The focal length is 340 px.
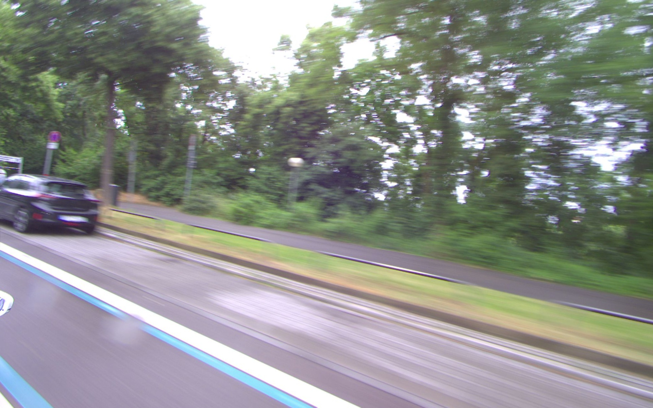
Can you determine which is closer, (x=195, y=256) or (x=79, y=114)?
(x=195, y=256)

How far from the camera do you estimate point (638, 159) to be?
1851cm

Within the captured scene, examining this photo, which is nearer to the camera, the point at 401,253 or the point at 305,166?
the point at 401,253

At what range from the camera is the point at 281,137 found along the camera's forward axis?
22.0m

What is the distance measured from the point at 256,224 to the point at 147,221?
4.38 metres

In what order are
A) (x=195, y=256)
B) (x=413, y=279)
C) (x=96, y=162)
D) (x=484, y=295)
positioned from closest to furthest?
(x=484, y=295)
(x=413, y=279)
(x=195, y=256)
(x=96, y=162)

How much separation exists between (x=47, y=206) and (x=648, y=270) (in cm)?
2751

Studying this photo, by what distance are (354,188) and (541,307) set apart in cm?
1561

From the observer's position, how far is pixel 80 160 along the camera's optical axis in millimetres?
26509

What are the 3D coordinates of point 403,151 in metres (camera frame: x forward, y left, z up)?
(31.44, -7.09, 5.59)

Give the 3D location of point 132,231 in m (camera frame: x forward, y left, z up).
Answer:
(9.67, 5.63, -0.51)

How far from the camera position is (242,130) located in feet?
80.1

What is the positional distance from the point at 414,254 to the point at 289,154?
42.3 feet

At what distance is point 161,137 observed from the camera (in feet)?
73.7

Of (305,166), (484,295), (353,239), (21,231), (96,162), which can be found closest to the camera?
(484,295)

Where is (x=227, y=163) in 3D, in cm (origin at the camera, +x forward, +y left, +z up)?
(2644, 793, 379)

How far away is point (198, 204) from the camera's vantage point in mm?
16937

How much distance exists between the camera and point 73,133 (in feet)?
96.9

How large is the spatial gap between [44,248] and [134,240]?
7.52 ft

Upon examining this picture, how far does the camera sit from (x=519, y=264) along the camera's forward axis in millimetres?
9816

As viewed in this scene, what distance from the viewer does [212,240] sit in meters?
8.92

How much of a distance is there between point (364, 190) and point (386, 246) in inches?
382

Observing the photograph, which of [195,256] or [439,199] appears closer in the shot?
[195,256]
